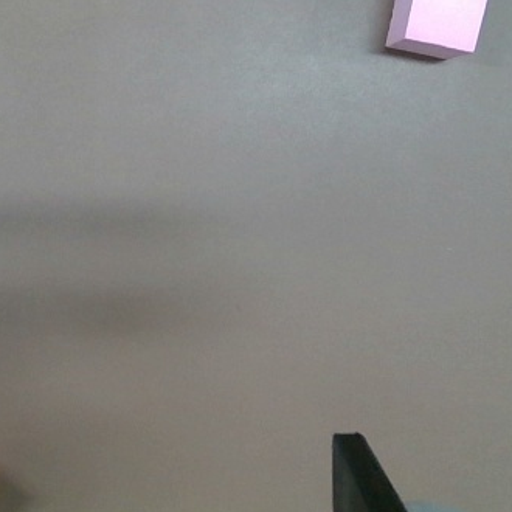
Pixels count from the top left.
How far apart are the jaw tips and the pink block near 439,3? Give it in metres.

About 0.449 m

